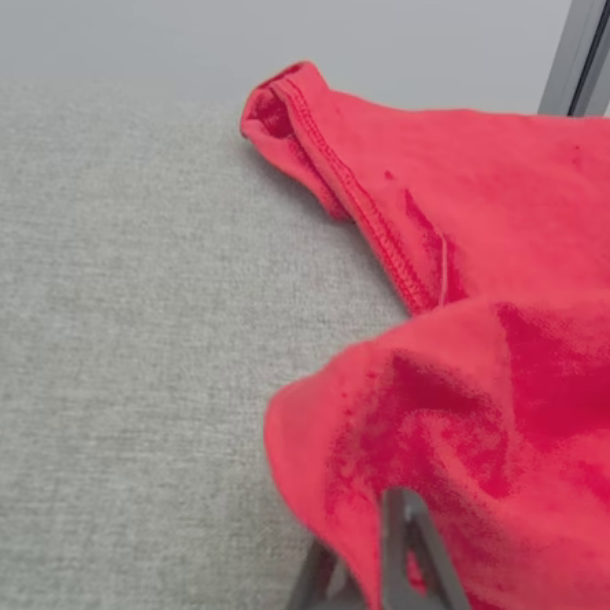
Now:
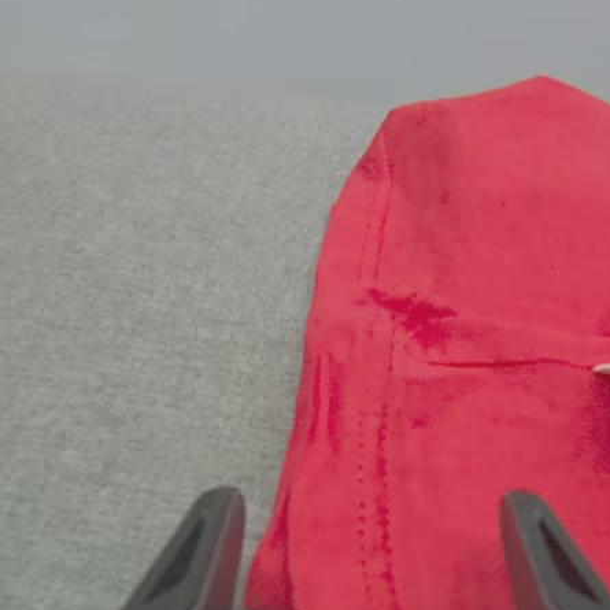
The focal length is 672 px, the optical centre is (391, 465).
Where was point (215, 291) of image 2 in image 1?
out of view
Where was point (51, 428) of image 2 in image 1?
out of view
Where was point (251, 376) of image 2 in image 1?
out of view
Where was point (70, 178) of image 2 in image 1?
out of view
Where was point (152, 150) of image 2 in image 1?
out of view
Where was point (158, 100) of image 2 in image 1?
out of view
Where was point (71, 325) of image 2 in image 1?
out of view
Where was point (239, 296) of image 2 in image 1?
out of view
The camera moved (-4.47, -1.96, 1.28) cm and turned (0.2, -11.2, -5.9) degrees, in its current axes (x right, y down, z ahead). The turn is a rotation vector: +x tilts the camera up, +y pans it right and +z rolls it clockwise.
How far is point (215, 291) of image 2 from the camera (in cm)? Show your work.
In image 1: out of view, so can't triangulate
Depth ≈ 17.9 cm
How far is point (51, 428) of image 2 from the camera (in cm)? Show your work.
In image 1: out of view, so can't triangulate
Depth ≈ 14.2 cm
